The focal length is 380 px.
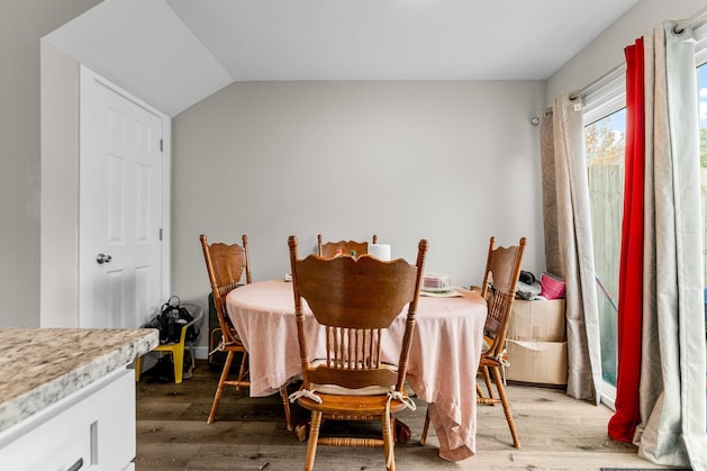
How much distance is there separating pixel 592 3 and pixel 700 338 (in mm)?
1913

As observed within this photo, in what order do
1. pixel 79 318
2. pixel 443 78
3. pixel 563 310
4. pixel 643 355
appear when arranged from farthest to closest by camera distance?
pixel 443 78
pixel 563 310
pixel 79 318
pixel 643 355

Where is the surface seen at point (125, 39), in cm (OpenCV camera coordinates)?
(-140, -120, 232)

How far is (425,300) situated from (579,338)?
1.46 meters

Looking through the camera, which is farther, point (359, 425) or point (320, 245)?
point (320, 245)

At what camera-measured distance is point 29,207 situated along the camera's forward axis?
2020 millimetres

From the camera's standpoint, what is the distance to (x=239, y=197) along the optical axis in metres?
3.35

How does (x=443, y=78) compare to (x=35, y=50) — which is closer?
(x=35, y=50)

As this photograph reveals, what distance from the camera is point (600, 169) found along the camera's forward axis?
2.68 metres

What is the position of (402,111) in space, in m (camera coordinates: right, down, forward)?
(0.43, -1.09, 3.33)

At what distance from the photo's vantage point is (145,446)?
1967 millimetres

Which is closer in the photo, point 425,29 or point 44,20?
point 44,20

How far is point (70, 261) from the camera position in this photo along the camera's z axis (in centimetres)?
224

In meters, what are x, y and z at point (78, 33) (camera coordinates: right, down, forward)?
(-1.54, -1.13, 2.11)

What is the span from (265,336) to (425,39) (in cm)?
224

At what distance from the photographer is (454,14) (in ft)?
7.68

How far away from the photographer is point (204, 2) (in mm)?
2221

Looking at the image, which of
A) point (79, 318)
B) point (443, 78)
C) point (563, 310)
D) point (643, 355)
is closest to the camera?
point (643, 355)

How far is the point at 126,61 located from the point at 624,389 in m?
3.58

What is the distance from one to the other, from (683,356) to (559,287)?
3.22 ft

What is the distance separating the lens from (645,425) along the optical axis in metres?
1.93

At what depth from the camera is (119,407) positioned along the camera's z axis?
61 centimetres

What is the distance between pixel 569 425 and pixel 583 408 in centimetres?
31
